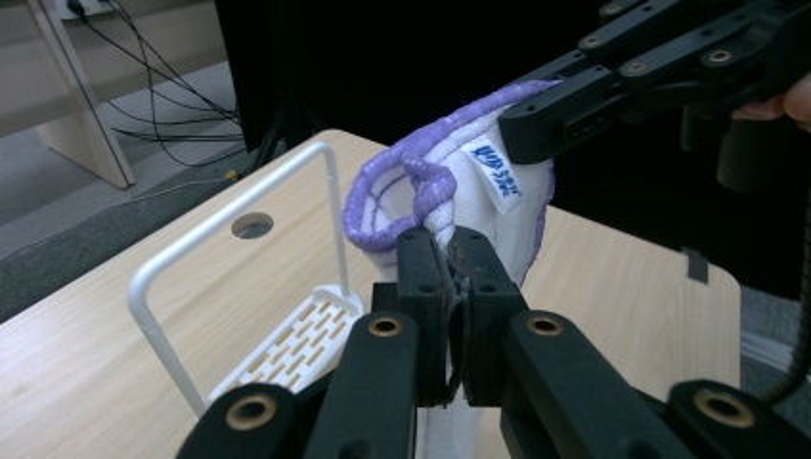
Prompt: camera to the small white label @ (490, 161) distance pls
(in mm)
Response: about 146 mm

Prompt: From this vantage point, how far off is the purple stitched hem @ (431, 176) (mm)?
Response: about 132 mm

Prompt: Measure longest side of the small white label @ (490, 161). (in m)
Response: about 0.03 m

